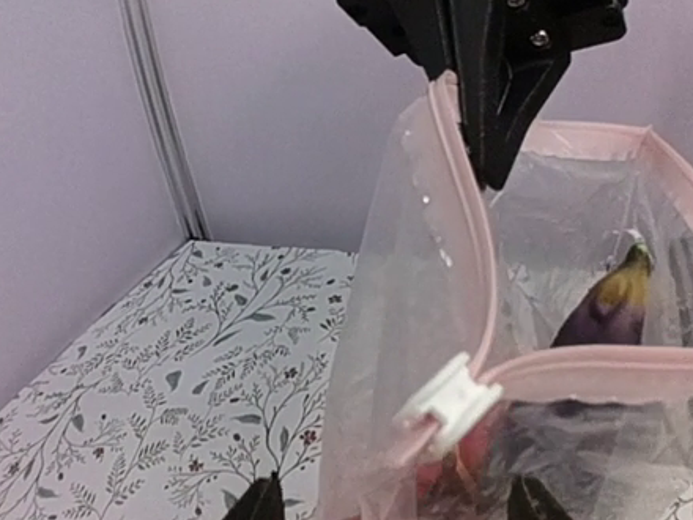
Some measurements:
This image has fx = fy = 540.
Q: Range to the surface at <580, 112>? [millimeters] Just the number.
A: 566
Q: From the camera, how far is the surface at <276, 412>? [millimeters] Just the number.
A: 493
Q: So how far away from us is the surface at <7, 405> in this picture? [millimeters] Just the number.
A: 553
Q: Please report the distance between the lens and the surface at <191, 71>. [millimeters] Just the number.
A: 737
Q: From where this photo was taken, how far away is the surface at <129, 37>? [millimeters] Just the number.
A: 719
